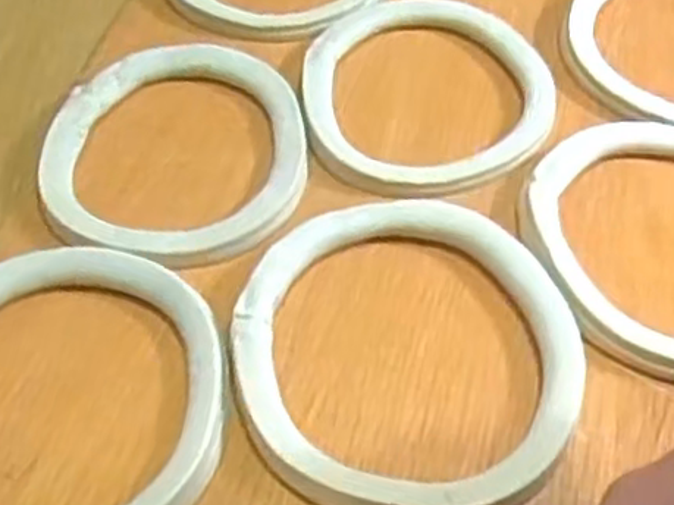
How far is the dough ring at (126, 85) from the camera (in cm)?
62.1
